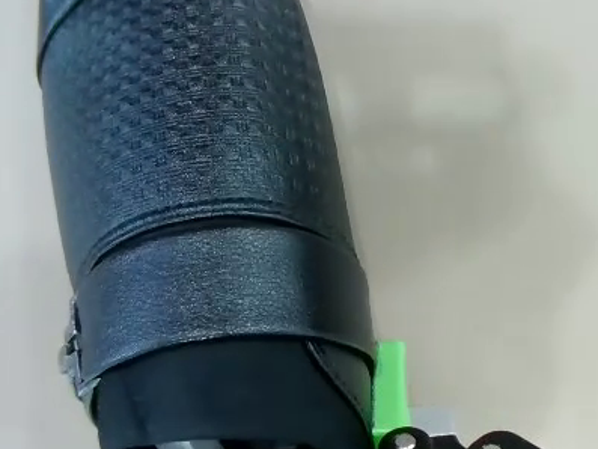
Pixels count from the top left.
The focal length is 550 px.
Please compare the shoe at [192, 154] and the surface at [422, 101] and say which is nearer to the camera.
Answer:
shoe at [192, 154]
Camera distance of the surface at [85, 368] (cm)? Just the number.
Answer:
10.8
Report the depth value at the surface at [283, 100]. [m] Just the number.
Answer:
0.122
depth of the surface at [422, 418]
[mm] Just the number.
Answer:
202
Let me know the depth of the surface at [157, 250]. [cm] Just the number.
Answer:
10.6
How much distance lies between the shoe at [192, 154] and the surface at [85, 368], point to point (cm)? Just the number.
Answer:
5.0
